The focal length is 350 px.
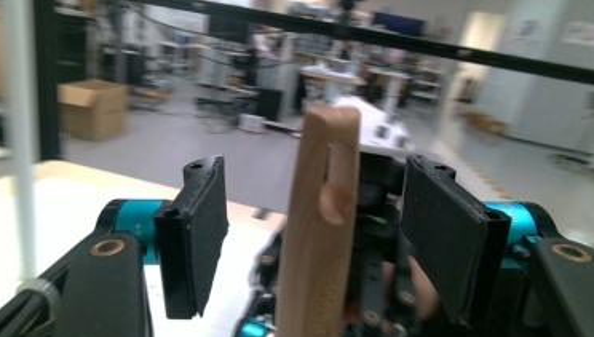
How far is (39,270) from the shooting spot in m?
0.36

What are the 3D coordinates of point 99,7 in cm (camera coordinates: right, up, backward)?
(-172.1, 140.8, -289.3)

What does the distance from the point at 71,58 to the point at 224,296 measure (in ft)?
11.24

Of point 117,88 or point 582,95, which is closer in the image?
point 117,88

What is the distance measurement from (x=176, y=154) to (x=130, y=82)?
4.778 ft

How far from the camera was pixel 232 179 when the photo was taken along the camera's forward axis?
87.14 inches

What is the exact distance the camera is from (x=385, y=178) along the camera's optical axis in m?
0.18

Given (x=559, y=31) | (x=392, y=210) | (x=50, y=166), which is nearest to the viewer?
(x=392, y=210)

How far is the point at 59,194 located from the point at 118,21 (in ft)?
9.93

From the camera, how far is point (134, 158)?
2209 millimetres

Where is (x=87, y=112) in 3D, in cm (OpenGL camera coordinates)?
(-140.6, 37.4, -223.1)

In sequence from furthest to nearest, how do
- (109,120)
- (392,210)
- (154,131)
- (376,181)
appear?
(154,131), (109,120), (392,210), (376,181)

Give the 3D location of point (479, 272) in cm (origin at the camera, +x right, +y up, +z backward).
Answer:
(3.7, -2.1, -7.2)

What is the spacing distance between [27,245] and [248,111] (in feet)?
11.12

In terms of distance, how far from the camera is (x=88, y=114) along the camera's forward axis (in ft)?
7.33

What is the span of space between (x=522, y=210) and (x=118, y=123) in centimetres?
282.5

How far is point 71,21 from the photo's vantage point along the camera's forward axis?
292.4 centimetres

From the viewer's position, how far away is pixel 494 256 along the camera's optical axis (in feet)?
0.23

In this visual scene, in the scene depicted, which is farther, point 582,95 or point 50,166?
point 582,95

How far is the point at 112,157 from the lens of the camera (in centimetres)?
215.8

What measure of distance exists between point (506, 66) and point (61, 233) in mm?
1076

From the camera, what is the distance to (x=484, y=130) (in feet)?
15.58

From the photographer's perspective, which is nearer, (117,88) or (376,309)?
(376,309)
